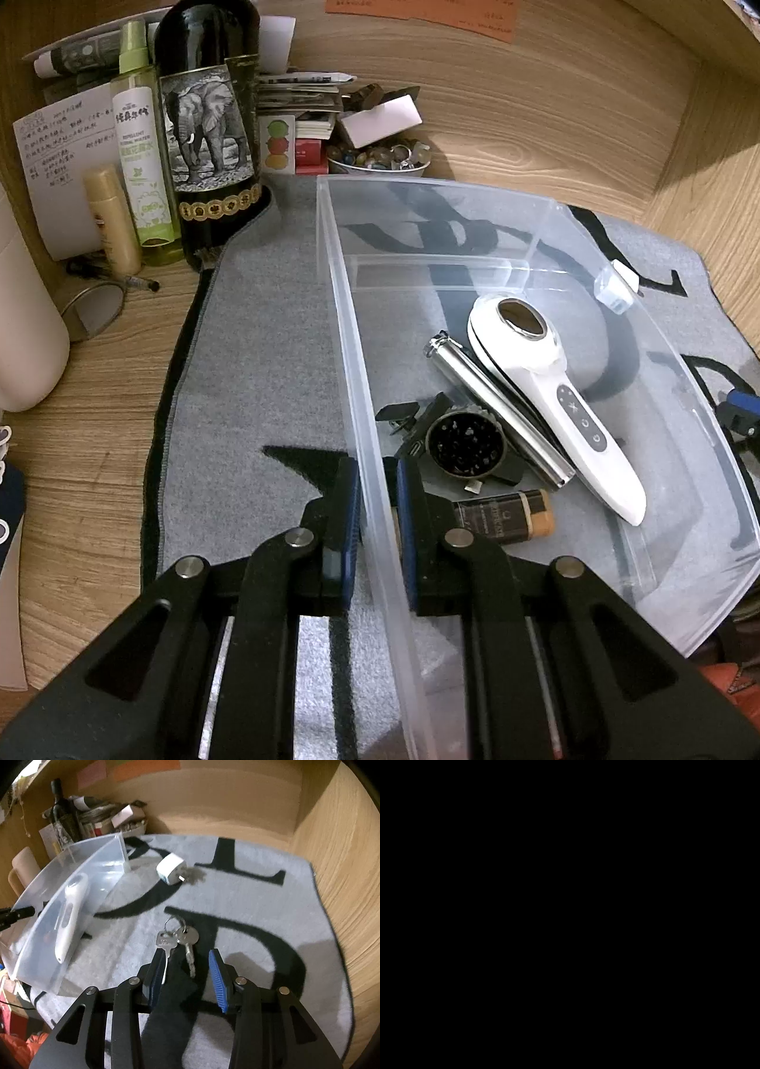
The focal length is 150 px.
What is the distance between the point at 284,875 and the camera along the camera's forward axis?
0.743 feet

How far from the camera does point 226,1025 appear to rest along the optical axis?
3.89 inches

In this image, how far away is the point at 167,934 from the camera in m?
0.165

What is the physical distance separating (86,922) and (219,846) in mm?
297

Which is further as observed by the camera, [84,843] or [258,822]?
[258,822]

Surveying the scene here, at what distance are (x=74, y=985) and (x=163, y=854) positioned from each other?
0.278m

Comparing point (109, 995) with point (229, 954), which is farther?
point (229, 954)

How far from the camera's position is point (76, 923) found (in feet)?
0.541

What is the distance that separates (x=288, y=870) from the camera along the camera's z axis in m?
0.232

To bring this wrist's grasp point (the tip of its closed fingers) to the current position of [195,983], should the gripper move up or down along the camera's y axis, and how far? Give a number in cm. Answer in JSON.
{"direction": "down", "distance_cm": 2.4}

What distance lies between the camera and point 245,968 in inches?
5.23

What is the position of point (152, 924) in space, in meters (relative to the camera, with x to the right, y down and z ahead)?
(-0.041, 0.008, 0.174)

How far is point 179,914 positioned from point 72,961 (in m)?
0.156

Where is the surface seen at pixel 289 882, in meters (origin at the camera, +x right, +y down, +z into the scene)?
(0.186, -0.063, 0.213)

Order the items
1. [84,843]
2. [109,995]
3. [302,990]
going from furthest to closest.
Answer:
[84,843], [302,990], [109,995]

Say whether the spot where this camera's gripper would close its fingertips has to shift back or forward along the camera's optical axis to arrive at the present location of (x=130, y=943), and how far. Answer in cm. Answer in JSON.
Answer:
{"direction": "forward", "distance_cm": 2.9}

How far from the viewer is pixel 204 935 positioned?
0.529 ft

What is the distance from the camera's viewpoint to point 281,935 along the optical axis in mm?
153

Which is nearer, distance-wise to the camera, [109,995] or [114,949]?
[109,995]

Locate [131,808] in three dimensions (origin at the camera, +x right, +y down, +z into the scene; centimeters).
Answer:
(-14.3, -28.2, 28.3)

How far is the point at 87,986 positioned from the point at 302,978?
238 millimetres

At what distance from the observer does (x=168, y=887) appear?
0.215 meters

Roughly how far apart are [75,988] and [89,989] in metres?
0.097

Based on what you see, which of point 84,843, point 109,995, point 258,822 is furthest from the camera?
point 258,822

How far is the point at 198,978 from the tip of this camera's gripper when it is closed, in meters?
0.023

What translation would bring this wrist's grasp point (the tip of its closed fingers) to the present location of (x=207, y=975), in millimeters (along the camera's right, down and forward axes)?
(20, 19, 3)

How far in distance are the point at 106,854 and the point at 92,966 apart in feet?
0.523
